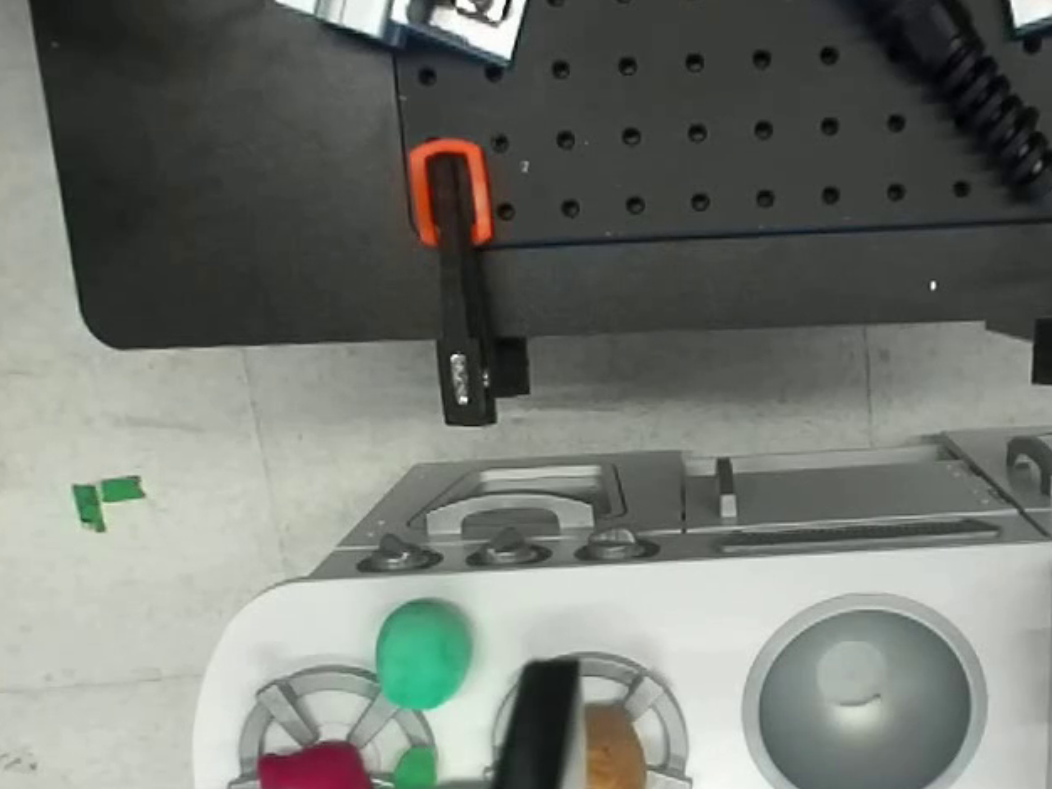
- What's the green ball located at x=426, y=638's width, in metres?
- I'd estimate 0.059 metres.
